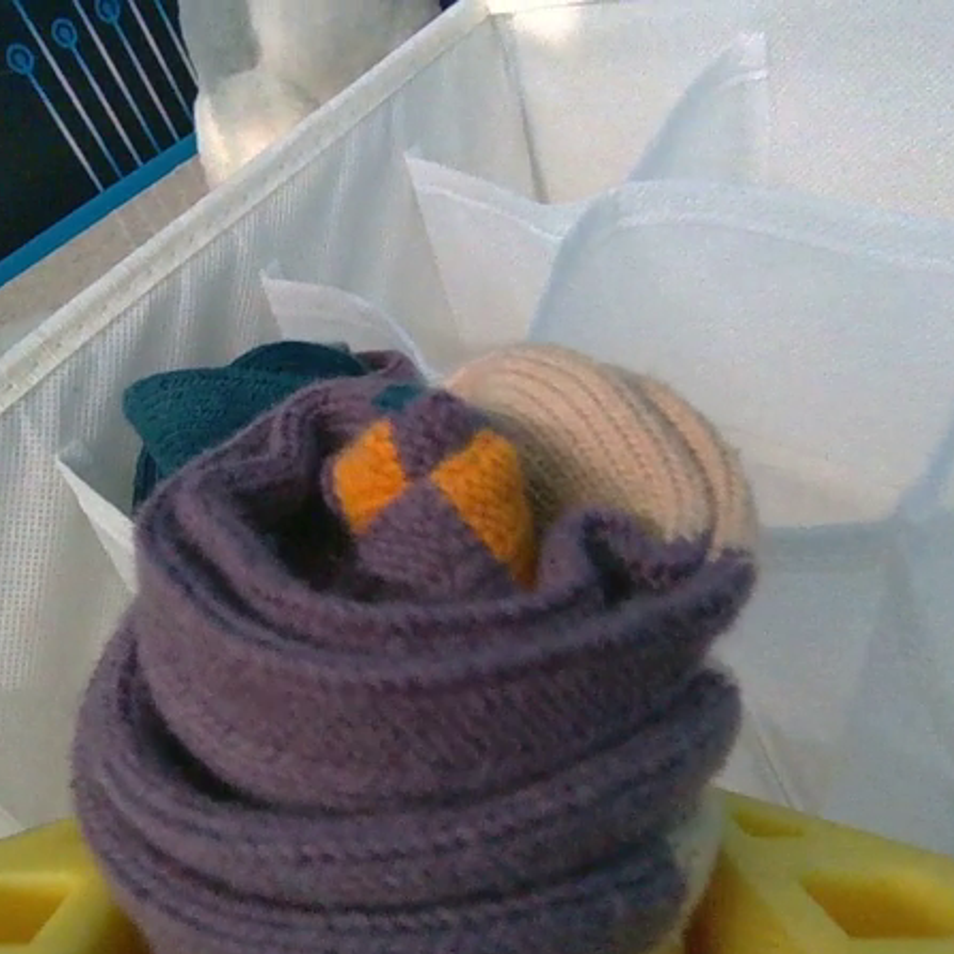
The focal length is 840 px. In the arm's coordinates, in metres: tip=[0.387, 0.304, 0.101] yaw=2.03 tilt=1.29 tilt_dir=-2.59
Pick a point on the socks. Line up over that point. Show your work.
Socks: pixel (415, 726)
Where the gripper would land: (429, 831)
Gap right in the image ≈ 0.012 m
Gap up in the image ≈ -0.014 m, ignoring height (the point only appears above the landing spot because of the viewpoint)
Image right, in the arm's axes = (cos(yaw), sin(yaw)) = (cos(2.03), sin(2.03)) = (-0.443, 0.896)
Image up, in the arm's axes = (-sin(yaw), cos(yaw)) = (-0.896, -0.443)
Move = gap right × image right + gap up × image up = 0.012 × (-0.443, 0.896) + (-0.014) × (-0.896, -0.443) = (0.007, 0.017) m
Goal = tip + move = (0.387, 0.304) + (0.007, 0.017) = (0.394, 0.321) m
Length of the move = √(0.007² + 0.017²) = 0.018 m
Lined up before moving (within 0.02 m)? 0.018 < 0.02, so yes
